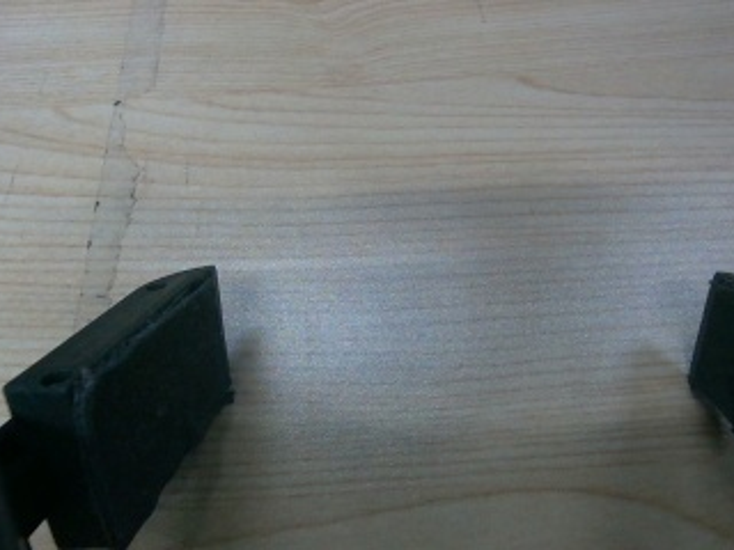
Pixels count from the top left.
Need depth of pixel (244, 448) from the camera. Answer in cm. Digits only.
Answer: 10
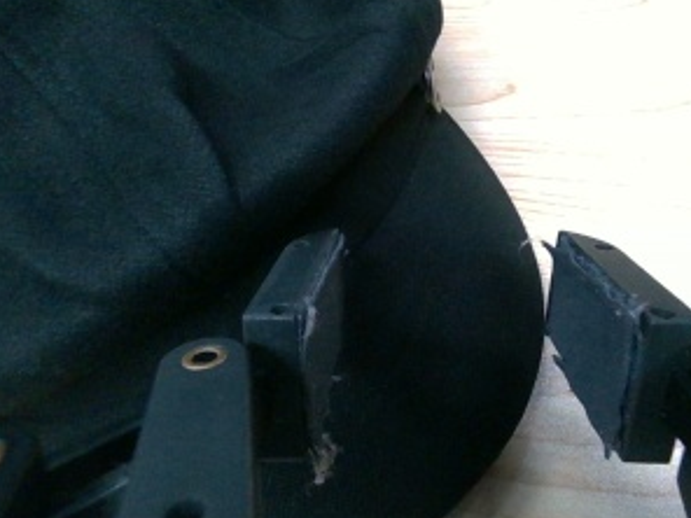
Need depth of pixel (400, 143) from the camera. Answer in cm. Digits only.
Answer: 16
